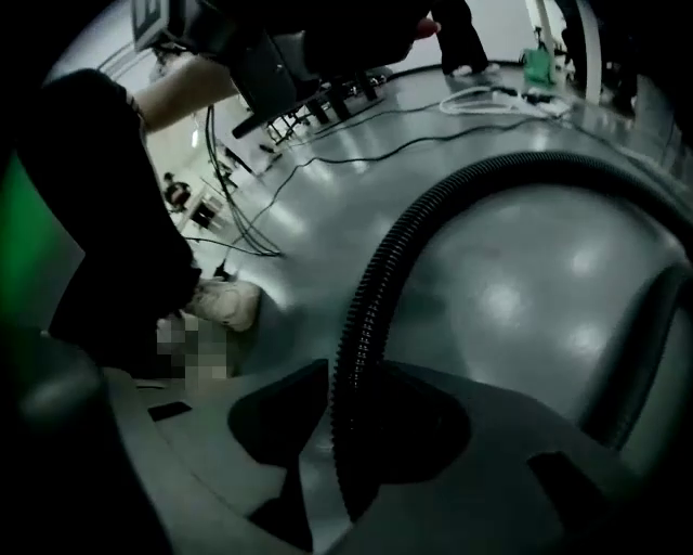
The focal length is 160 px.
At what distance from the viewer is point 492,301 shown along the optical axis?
15.8 cm

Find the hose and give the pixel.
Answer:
[373, 289]

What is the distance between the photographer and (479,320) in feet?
0.522

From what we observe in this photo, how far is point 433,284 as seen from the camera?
200mm
